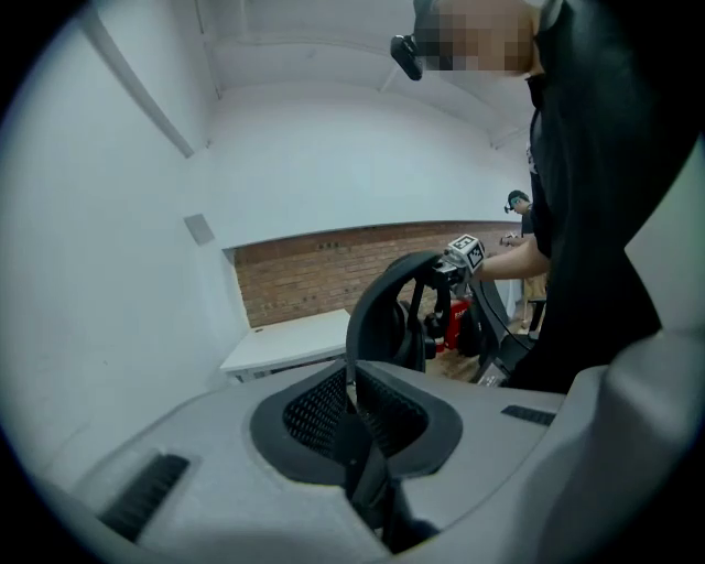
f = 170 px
The camera sees the desk at (x=292, y=342) at a depth of 919 mm.
The spot at (x=221, y=304) sits 1001 mm from the camera.
The range from the camera to the spot at (x=241, y=318) is 1158 mm.
From where the picture was taken, the spot at (x=306, y=176) is about 1188 mm away.
Comparing the spot at (x=246, y=250) and the spot at (x=489, y=329), the smaller distance from the camera belongs to the spot at (x=489, y=329).
